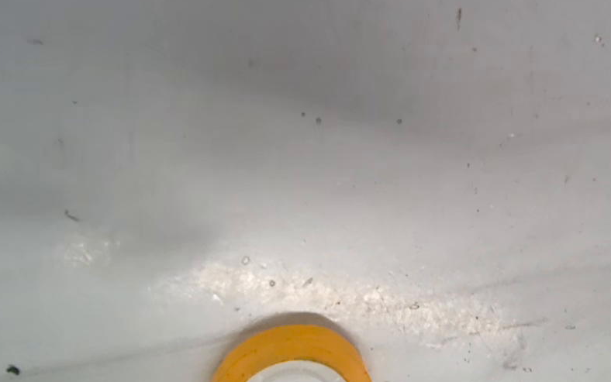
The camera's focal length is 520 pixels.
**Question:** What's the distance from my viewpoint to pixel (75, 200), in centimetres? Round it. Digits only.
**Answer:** 15

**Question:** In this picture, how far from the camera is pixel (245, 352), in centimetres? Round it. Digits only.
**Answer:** 16

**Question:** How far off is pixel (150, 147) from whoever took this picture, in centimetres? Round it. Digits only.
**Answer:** 15

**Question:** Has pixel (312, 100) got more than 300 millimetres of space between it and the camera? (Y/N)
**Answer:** N.

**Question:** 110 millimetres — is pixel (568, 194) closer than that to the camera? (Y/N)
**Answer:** N.

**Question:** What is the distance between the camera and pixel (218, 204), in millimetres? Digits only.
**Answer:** 153

